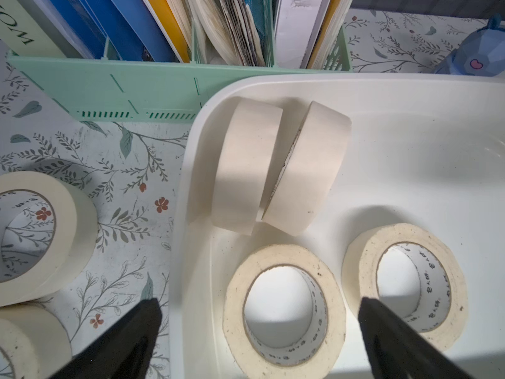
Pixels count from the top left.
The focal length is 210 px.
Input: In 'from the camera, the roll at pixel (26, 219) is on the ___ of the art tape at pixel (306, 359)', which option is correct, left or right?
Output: Left.
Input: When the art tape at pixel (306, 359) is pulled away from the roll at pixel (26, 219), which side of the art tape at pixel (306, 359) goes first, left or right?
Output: Right.
